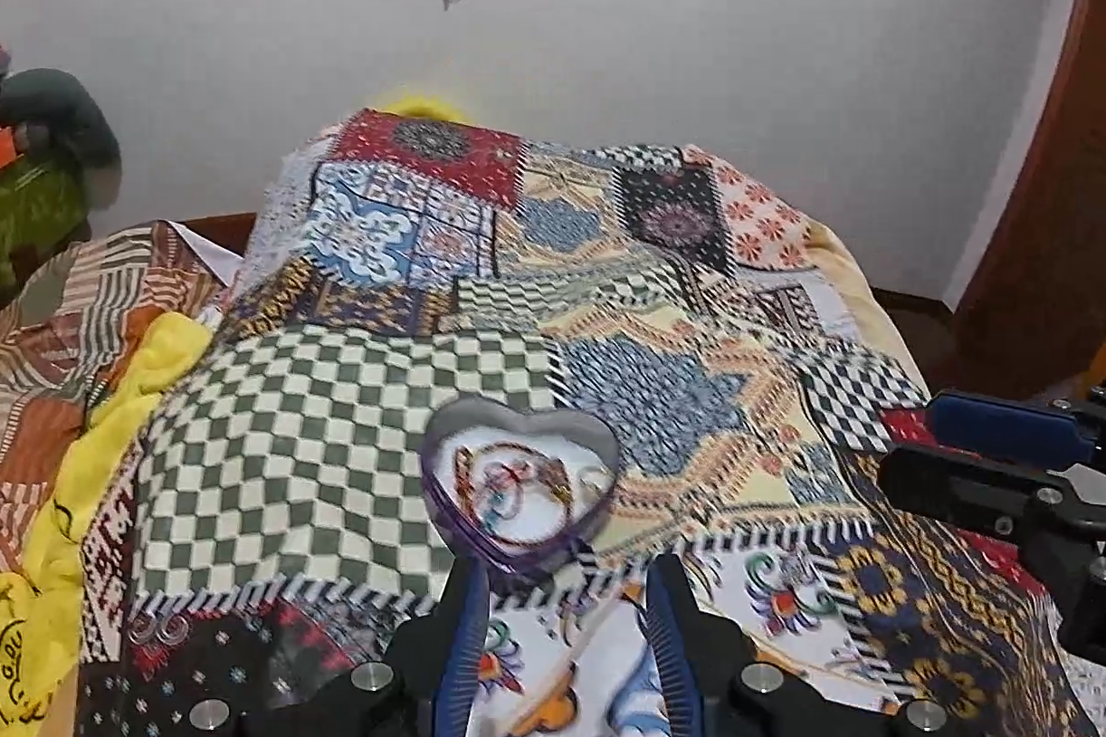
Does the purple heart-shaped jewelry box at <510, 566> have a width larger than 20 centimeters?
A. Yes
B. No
B
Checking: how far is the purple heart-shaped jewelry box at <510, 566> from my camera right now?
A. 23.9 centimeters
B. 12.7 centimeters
A
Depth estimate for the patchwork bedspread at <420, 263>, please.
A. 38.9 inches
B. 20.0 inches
B
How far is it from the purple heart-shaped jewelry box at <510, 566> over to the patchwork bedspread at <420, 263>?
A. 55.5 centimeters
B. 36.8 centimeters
B
